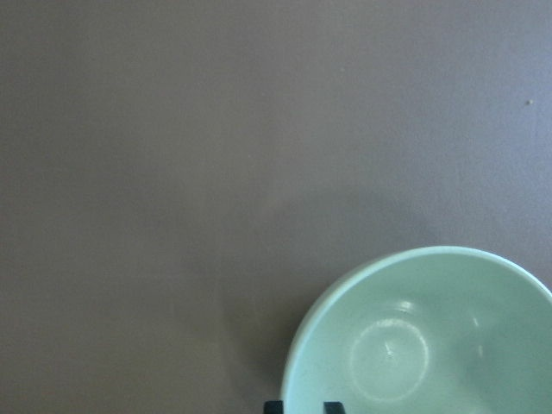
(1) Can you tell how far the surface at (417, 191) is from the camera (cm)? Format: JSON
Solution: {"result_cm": 22.3}
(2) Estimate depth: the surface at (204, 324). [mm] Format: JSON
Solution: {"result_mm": 206}
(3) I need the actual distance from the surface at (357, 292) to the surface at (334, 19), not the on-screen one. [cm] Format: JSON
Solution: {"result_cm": 14.3}
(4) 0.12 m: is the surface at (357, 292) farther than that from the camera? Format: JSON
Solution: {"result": true}
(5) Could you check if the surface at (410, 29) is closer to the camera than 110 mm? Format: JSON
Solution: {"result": false}
